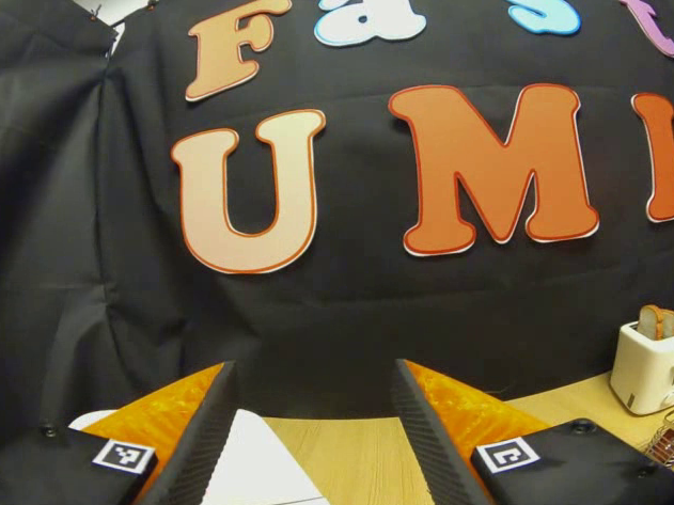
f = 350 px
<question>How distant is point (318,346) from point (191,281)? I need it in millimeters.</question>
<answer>286 millimeters</answer>
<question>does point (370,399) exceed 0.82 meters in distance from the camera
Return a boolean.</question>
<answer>false</answer>
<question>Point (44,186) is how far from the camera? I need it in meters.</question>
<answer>0.546 meters</answer>
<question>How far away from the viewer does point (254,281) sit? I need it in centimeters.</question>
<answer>57.1 centimeters</answer>
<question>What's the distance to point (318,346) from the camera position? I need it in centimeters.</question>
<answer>56.9 centimeters</answer>
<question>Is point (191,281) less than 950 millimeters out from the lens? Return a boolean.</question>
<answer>true</answer>
